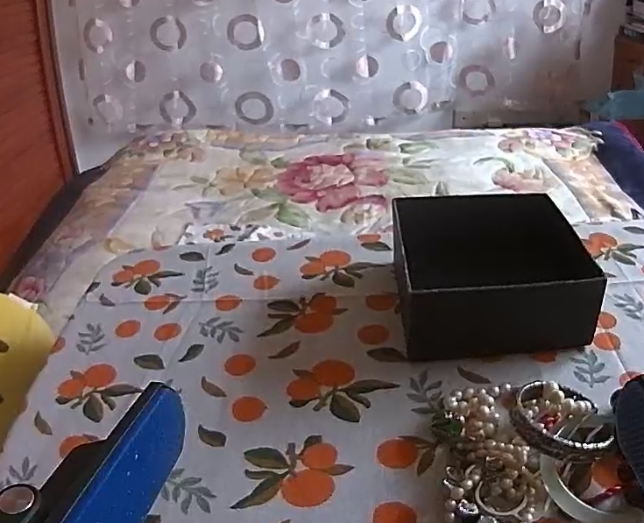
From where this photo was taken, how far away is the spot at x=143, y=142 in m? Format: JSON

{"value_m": 1.46}

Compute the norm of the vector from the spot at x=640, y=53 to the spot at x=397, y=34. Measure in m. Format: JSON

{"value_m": 1.02}

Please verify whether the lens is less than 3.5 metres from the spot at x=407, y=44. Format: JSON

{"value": true}

